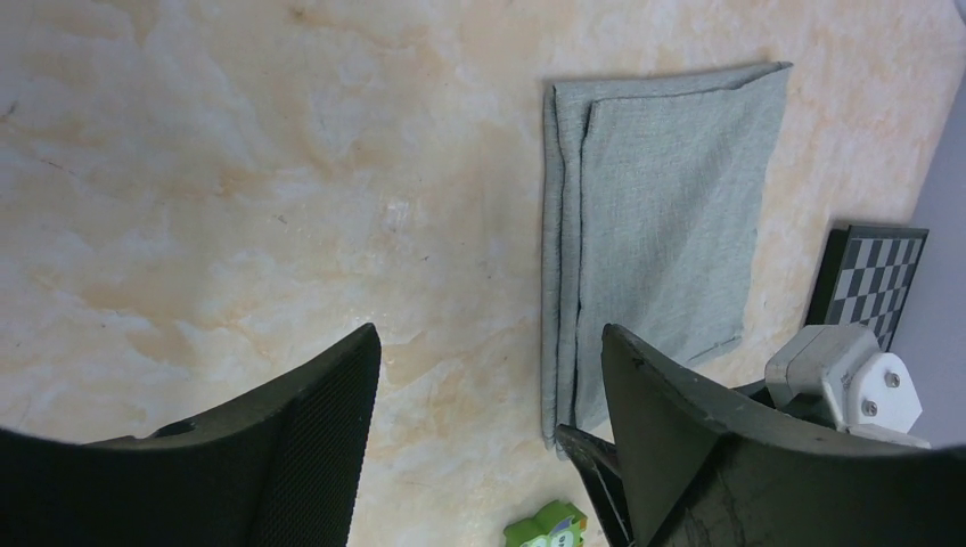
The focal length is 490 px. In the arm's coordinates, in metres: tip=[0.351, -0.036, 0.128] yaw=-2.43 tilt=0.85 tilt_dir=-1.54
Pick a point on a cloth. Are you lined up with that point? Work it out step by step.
Cloth: at (658, 143)
Going straight down, the gripper lands at: (356, 267)
Offset right in the picture ≈ 0.213 m
Offset up in the picture ≈ 0.060 m
Picture right, in the arm's axes = (cos(yaw), sin(yaw)) = (cos(-2.43), sin(-2.43)) = (-0.757, -0.653)
Picture up, in the arm's axes = (-sin(yaw), cos(yaw)) = (0.653, -0.757)
Move = offset right × picture right + offset up × picture up = 0.213 × (-0.757, -0.653) + 0.060 × (0.653, -0.757) = (-0.122, -0.185) m
Goal = tip + move = (0.351, -0.036) + (-0.122, -0.185) = (0.229, -0.221) m
Distance to move = √((-0.122)² + (-0.185)²) = 0.222 m
Lined up (within 0.02 m)? 0.222 ≥ 0.02, so no
